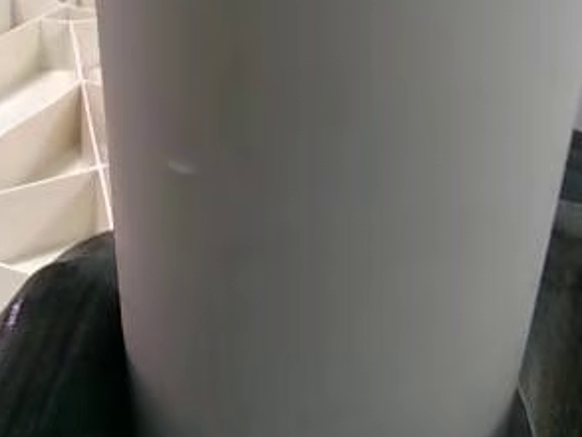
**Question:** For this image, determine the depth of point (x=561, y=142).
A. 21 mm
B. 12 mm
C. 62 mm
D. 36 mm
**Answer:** C. 62 mm

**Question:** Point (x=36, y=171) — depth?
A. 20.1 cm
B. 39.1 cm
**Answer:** B. 39.1 cm

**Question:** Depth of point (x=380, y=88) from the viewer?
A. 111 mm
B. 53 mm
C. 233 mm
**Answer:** B. 53 mm

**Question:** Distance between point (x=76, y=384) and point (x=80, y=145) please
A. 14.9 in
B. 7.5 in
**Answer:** A. 14.9 in

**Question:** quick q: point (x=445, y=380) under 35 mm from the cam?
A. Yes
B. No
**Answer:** B. No

